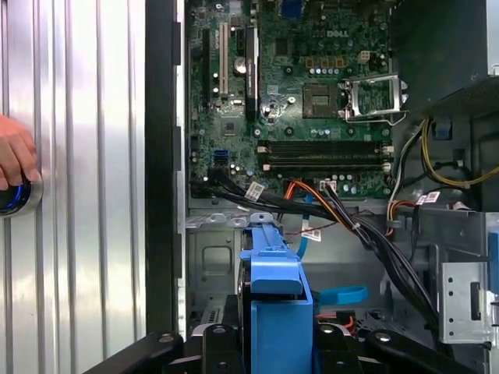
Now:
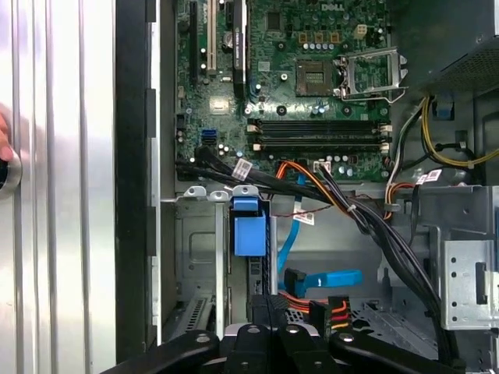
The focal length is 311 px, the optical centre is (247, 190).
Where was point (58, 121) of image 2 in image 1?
[77, 140]
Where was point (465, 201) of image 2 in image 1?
[461, 224]
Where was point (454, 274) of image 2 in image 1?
[451, 293]
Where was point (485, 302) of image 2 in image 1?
[479, 318]
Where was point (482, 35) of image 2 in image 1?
[476, 73]
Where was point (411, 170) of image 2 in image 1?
[411, 186]
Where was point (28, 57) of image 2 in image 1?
[49, 80]
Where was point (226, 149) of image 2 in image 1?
[237, 168]
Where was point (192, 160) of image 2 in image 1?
[205, 179]
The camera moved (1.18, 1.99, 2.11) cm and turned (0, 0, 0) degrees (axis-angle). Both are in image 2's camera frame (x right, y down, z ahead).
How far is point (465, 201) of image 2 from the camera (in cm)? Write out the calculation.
In image 1: (461, 224)
Lens distortion: small
Corrected for the turn = (461, 224) rotated by (0, 0, 0) degrees = (461, 224)
Disparity in y = 224 - 201 = 23 px
Pixels from centre = 224 - 190 = 34 px
Depth = (focal length · move down - pixels from centre · move ahead) / disparity = (311 · 1.99 - 34 · 2.11) / 23 = (618.89 - 71.74) / 23 = 547.15 / 23 = 23.8 cm
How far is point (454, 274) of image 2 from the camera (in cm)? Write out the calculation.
In image 1: (451, 293)
Lens distortion: small
Corrected for the turn = (451, 293) rotated by (0, 0, 0) degrees = (451, 293)
Disparity in y = 293 - 274 = 19 px
Pixels from centre = 293 - 190 = 103 px
Depth = (focal length · move down - pixels from centre · move ahead) / disparity = (311 · 1.99 - 103 · 2.11) / 19 = (618.89 - 217.33) / 19 = 401.56 / 19 = 21.1 cm
